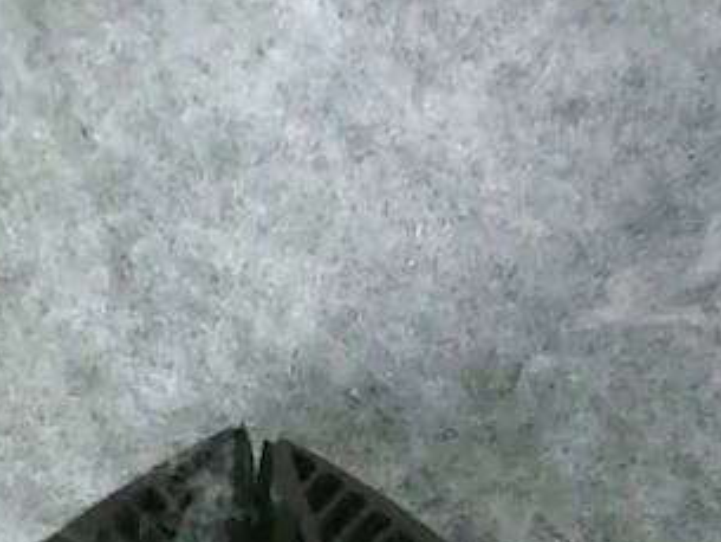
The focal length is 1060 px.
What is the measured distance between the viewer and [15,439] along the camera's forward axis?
0.461 feet

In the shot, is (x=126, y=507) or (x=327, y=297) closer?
(x=126, y=507)

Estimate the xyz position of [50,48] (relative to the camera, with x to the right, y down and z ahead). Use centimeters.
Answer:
(-4.2, -3.0, 14.6)

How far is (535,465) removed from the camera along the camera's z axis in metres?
0.152

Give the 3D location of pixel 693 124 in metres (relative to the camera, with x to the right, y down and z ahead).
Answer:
(0.050, -0.022, 0.161)

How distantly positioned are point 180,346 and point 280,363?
14 millimetres

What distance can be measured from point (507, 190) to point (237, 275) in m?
0.041

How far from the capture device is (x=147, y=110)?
5.82 inches

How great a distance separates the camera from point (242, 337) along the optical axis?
0.484ft

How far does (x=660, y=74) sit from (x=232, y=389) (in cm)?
7.9

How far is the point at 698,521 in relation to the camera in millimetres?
156

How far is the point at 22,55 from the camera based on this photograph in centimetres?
14.5

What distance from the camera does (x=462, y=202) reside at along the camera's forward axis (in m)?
0.155

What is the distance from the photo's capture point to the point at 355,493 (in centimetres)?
11.7

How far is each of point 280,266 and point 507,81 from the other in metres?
0.043

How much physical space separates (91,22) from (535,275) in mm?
72

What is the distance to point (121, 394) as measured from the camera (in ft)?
0.471

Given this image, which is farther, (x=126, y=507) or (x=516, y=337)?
(x=516, y=337)

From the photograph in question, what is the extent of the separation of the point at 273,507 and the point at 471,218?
0.180 ft

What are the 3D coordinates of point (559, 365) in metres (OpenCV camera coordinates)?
(0.029, 0.014, 0.154)
